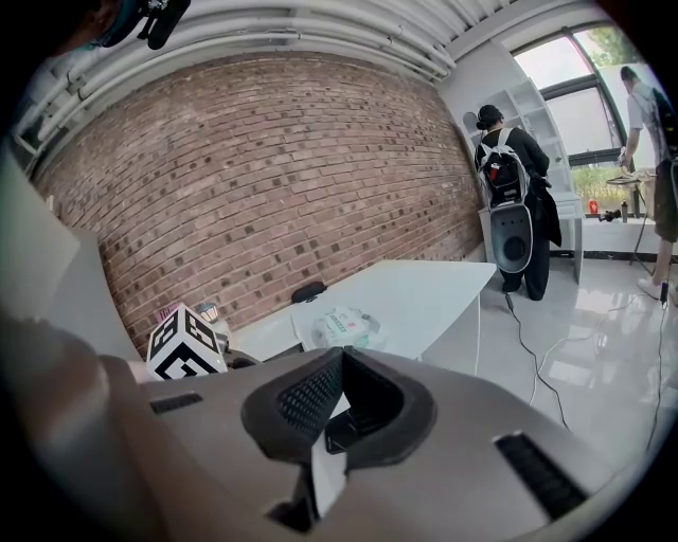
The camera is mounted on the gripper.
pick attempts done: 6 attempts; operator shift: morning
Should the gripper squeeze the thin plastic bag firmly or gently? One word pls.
Gently
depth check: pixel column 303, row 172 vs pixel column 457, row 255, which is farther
Pixel column 457, row 255.
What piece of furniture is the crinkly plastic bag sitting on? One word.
Table
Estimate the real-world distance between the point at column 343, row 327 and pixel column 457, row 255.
1506 mm.
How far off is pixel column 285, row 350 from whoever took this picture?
269 mm.
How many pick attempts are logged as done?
6 attempts are logged as done.
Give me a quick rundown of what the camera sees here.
It's a fisheye view of a bright room with a brick wall, a white table and a shiny pale floor. Two people are standing over on the right near the shelves and windows, and cables run across the floor. The gripper fills the bottom of the frame, with a black-and-white marker cube to its left.
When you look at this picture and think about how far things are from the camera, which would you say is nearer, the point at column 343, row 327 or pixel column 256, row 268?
The point at column 343, row 327.
